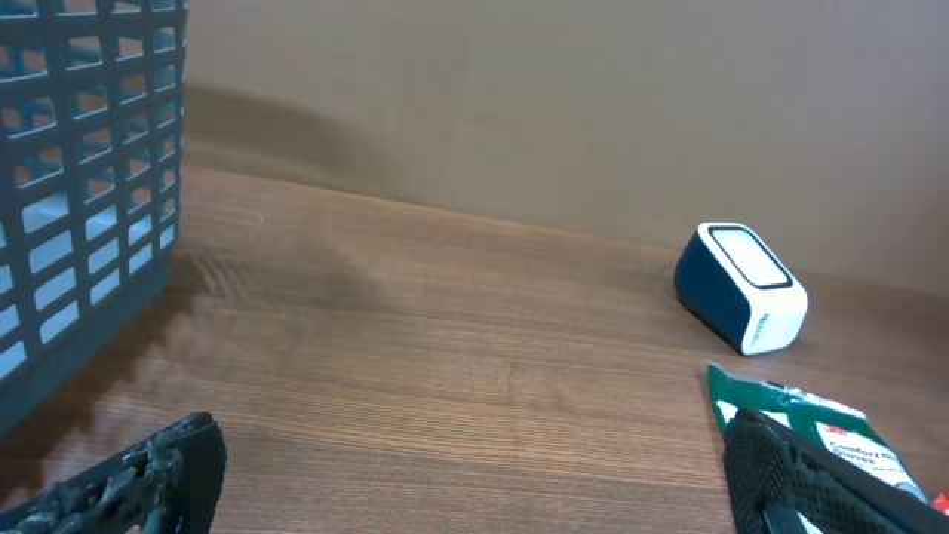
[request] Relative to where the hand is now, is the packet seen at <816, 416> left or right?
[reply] right
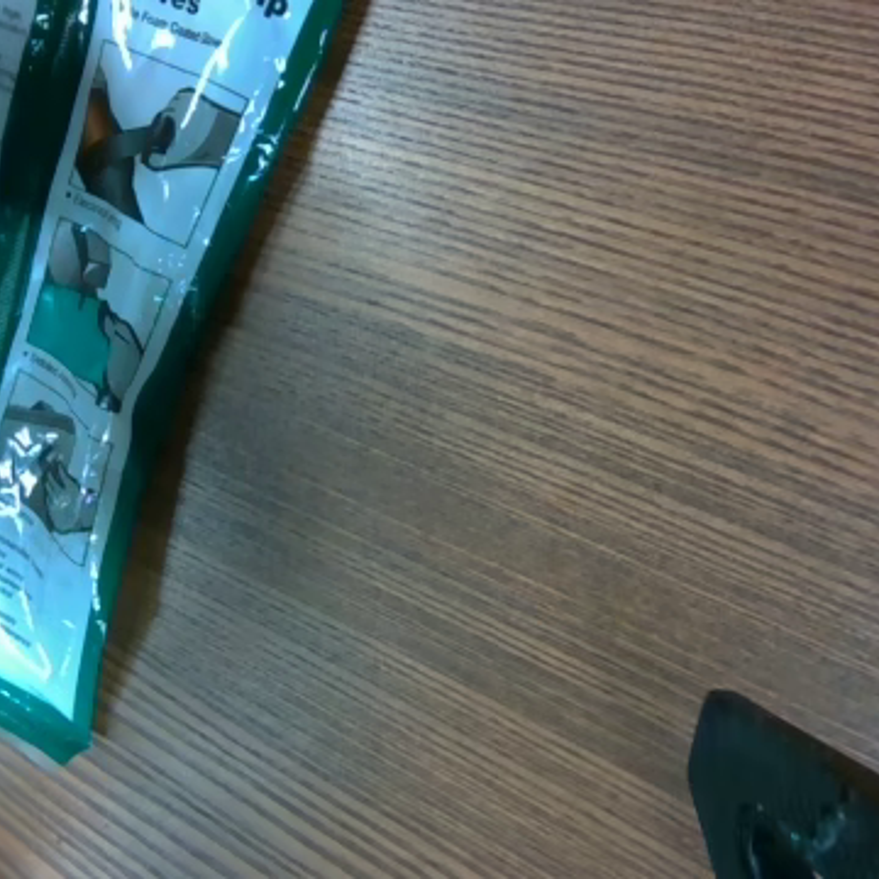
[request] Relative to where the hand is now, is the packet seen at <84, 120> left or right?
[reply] left
